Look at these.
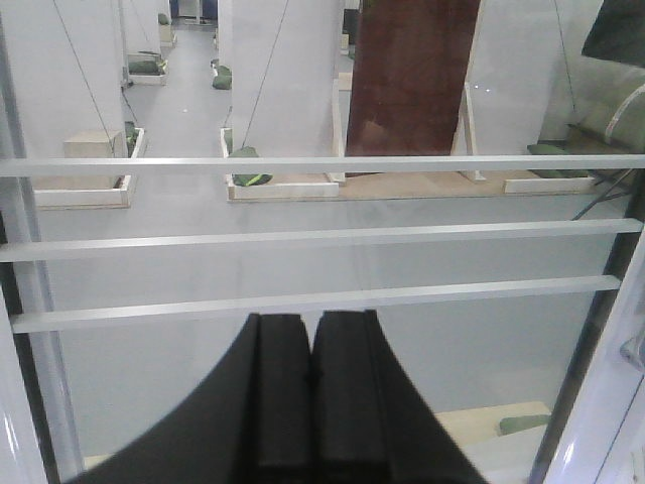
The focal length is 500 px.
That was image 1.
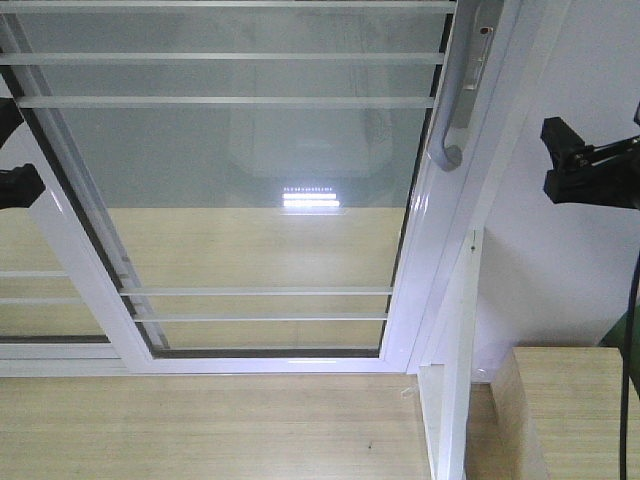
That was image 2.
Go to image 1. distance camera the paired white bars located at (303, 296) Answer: 45.9 centimetres
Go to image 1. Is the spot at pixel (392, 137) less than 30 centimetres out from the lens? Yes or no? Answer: No
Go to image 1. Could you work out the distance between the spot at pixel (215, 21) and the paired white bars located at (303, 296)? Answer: 24.5 centimetres
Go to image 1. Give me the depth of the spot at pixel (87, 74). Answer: 35.2 centimetres
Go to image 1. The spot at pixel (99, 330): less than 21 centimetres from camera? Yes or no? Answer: No
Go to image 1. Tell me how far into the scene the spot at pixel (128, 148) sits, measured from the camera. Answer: 37.3 centimetres
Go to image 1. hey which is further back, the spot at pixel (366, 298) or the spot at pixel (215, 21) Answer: The spot at pixel (366, 298)
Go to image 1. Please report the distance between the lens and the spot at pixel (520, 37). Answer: 39.9 centimetres
